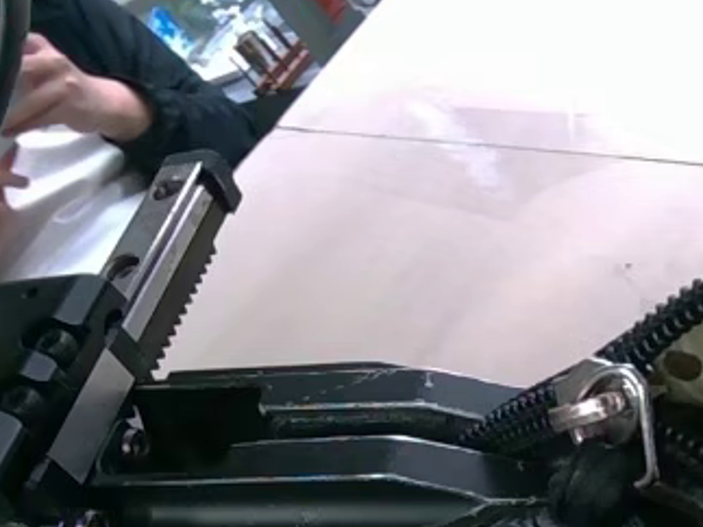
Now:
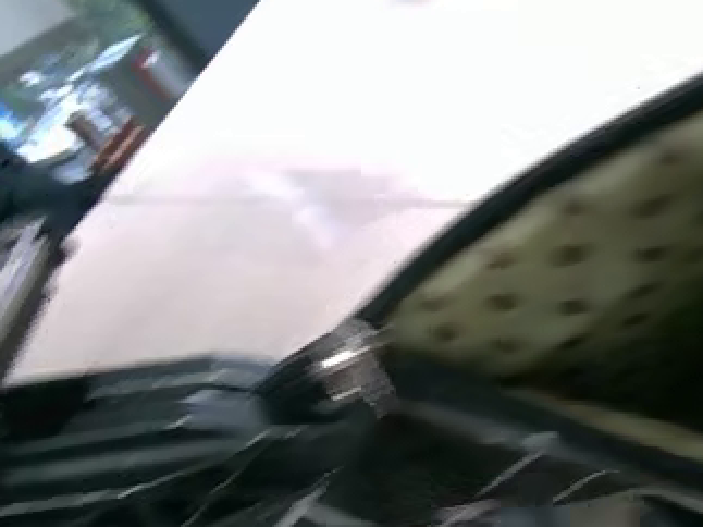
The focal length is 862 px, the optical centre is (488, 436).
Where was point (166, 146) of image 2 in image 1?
[342, 75]
